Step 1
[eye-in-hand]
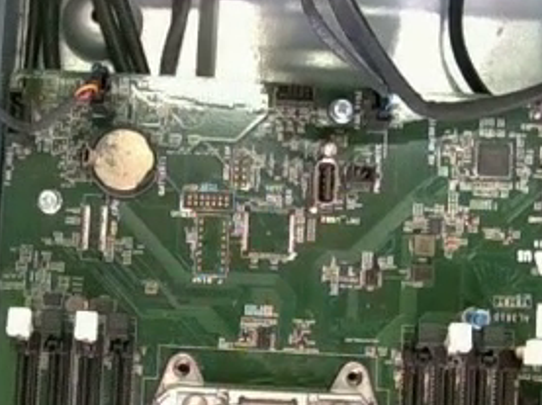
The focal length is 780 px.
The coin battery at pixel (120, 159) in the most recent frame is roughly 2.1 cm across.
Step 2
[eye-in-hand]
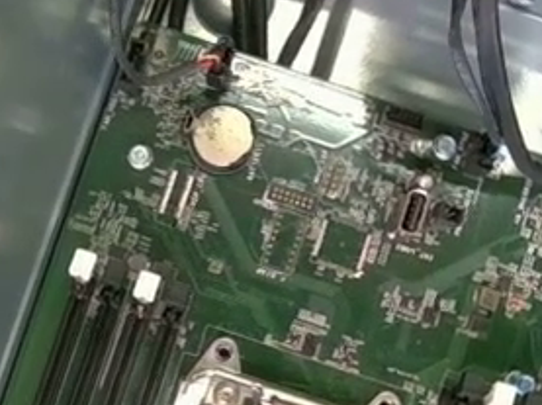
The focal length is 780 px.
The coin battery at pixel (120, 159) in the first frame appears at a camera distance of 25.0 cm.
